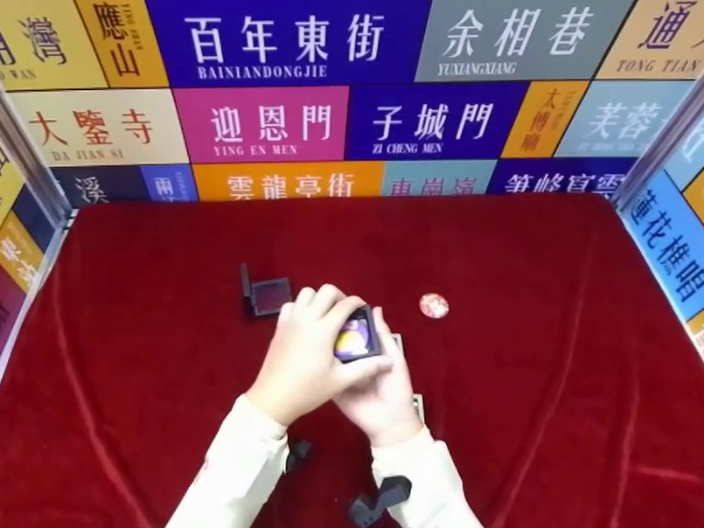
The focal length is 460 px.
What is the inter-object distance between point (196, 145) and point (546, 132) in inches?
26.38

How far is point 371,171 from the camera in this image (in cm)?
95.4

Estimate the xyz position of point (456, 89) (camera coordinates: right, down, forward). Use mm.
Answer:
(179, -303, 826)

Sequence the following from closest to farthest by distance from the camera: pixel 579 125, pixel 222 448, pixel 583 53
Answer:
pixel 222 448 < pixel 583 53 < pixel 579 125

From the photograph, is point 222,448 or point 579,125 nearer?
point 222,448

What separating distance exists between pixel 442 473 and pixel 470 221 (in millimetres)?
578

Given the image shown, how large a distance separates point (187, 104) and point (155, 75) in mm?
71

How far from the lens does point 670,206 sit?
96.1 centimetres

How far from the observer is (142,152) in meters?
0.86

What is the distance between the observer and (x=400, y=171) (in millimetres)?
962

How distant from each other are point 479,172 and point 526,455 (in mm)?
550

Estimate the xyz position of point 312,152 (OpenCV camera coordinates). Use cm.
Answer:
(-7.9, -21.9, 89.9)

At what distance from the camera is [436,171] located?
0.97 meters

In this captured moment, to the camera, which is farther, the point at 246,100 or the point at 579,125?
the point at 579,125

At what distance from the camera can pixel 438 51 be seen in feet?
2.49

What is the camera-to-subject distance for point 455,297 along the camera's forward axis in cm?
83.5

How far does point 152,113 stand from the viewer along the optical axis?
2.624 feet

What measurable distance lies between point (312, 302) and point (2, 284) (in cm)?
64.1

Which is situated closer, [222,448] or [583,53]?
[222,448]

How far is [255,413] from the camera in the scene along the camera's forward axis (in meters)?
0.45

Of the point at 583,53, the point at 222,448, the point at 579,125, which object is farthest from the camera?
the point at 579,125

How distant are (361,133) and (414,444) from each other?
0.58 m

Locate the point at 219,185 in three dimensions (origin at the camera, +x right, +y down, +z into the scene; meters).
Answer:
(-0.277, -0.165, 0.941)
